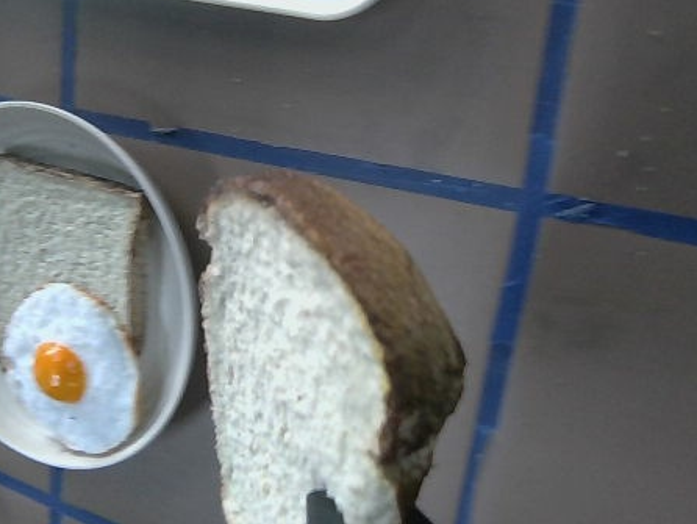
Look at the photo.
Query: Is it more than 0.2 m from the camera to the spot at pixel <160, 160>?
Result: Yes.
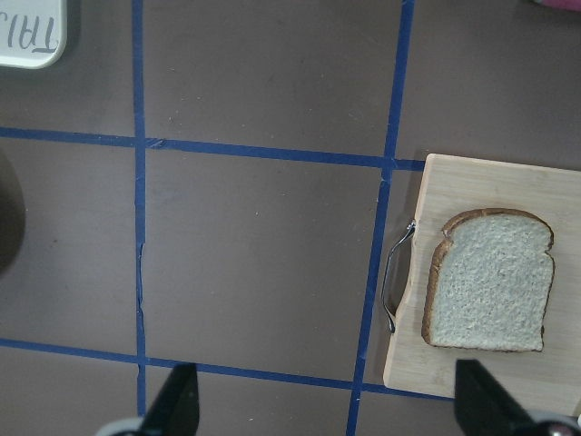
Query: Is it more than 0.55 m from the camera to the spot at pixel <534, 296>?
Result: No.
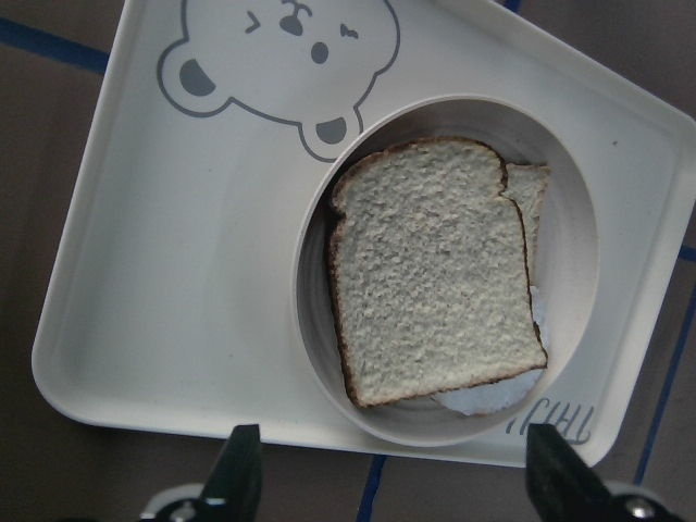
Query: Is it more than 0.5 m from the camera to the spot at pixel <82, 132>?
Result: No.
